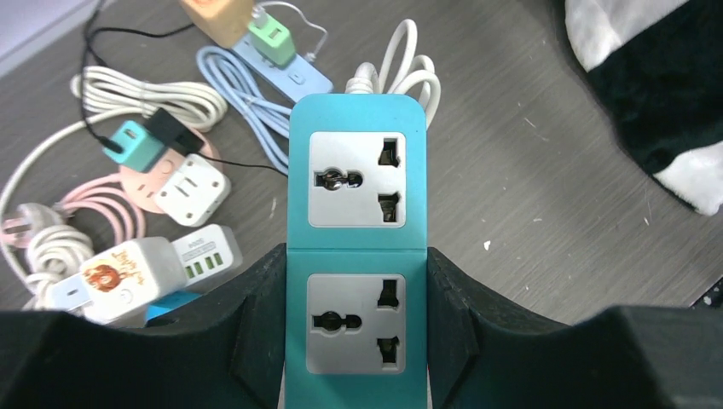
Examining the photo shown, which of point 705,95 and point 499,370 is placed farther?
point 705,95

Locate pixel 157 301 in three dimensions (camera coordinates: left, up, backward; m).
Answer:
(0.181, -0.084, -0.325)

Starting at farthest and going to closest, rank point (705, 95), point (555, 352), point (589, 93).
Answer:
point (589, 93)
point (705, 95)
point (555, 352)

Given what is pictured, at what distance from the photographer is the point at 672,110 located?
0.38 metres

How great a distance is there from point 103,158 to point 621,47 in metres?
0.58

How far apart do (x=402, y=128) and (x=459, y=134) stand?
0.32m

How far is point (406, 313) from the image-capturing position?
124 mm

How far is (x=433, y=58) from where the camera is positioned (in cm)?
43.9

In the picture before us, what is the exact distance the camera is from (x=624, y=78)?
397 mm

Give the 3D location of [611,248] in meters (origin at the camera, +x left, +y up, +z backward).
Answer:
(-0.281, -0.047, -0.409)

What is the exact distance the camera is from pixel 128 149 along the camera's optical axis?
0.34 metres

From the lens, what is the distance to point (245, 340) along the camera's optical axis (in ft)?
0.28

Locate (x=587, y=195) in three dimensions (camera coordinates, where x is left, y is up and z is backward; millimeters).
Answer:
(-259, 13, -417)

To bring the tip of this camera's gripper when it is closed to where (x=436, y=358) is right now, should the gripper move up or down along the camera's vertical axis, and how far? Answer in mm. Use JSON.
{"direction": "down", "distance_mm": 30}

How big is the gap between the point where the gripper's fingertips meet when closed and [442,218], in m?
0.28

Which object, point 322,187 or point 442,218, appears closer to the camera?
point 322,187

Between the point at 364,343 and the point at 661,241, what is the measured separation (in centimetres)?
44.3

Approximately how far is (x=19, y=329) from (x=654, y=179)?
536mm

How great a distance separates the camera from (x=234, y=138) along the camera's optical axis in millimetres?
423

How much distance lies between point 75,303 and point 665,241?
0.61 meters

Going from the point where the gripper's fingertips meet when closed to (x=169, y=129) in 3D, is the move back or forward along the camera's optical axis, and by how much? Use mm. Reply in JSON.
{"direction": "forward", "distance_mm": 195}

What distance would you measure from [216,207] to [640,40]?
18.36 inches

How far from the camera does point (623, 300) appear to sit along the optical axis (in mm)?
401

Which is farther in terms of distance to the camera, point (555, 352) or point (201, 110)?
point (201, 110)

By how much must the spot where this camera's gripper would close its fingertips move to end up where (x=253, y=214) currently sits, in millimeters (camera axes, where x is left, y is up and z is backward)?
(118, 10, -262)

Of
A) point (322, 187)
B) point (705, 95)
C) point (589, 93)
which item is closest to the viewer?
point (322, 187)

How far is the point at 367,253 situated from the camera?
4.99 inches
